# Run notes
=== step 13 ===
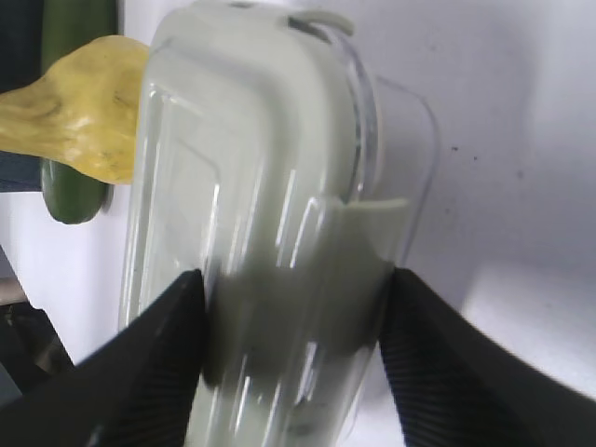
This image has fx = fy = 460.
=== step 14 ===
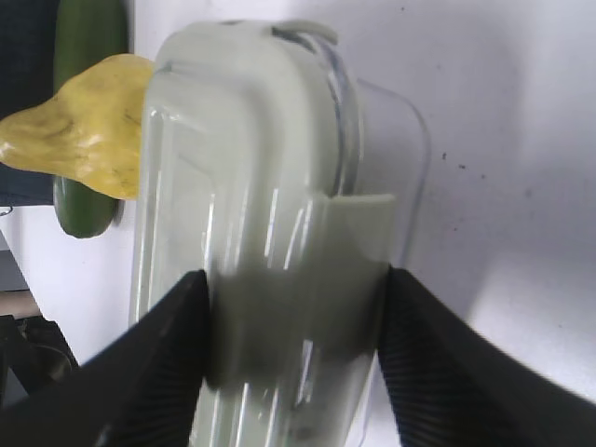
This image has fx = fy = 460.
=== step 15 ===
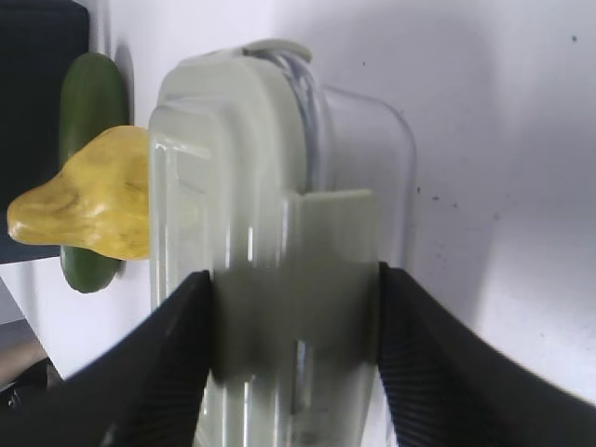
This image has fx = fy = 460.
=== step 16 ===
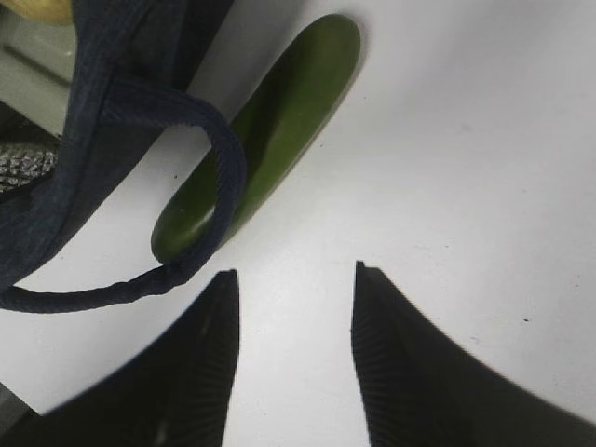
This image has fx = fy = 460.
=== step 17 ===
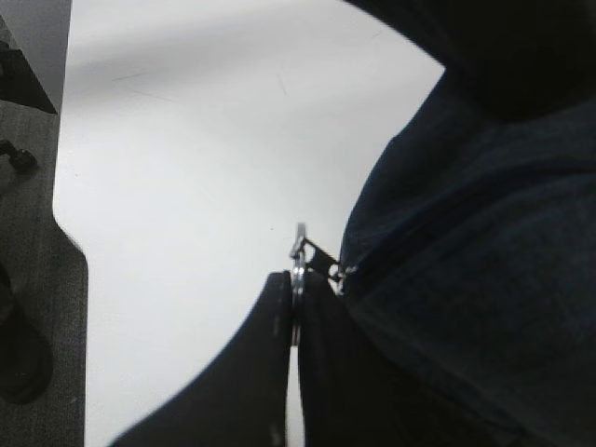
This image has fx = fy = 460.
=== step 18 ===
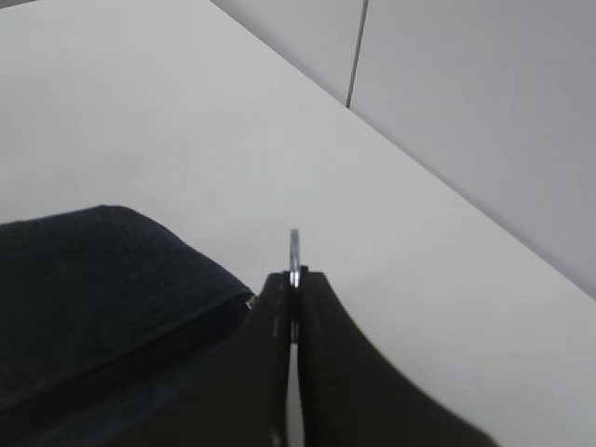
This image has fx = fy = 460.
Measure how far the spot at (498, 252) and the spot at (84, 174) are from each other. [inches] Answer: 14.6 inches
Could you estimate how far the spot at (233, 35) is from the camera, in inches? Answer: 24.3 inches
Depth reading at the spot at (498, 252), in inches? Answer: 15.0 inches
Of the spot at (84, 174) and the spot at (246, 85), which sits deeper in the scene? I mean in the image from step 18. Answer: the spot at (246, 85)
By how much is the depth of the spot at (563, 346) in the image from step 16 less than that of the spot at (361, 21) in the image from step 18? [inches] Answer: 6.9 inches
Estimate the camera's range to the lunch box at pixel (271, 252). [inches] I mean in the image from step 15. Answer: 4.1 inches
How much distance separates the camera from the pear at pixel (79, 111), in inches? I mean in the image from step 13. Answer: 7.9 inches
